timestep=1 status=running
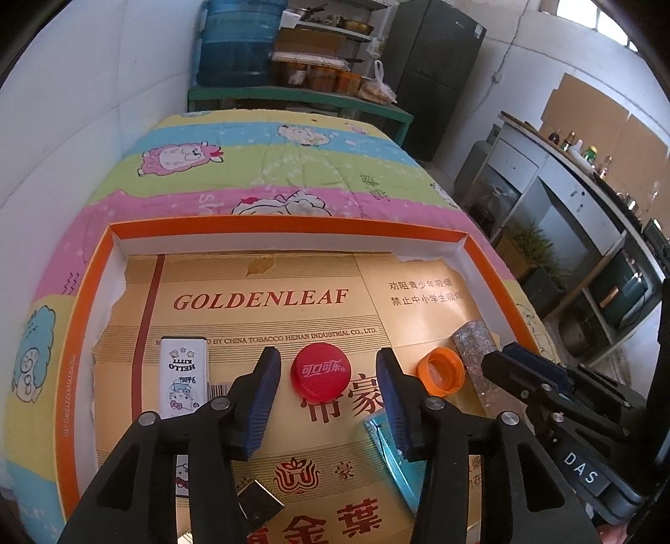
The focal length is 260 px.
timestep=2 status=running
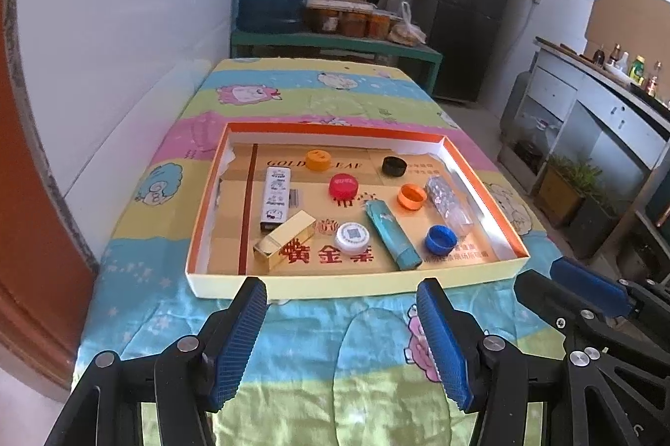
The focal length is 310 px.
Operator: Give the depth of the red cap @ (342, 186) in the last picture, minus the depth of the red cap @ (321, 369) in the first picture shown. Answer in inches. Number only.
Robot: 7.6
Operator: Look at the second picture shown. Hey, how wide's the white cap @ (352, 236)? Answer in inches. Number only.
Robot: 1.2
